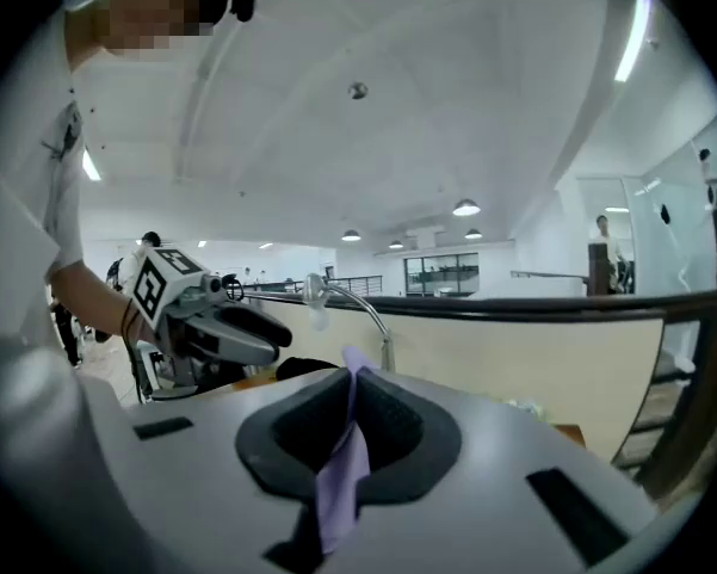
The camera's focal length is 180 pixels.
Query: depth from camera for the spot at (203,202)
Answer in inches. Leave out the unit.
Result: 113.4
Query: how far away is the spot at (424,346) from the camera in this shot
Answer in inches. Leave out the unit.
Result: 17.4
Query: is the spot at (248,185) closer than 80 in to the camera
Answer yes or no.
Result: no
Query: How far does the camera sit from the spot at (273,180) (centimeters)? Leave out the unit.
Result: 336.8
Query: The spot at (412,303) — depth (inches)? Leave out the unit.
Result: 19.7
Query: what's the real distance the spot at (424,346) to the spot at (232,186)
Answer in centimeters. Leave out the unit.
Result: 462.0
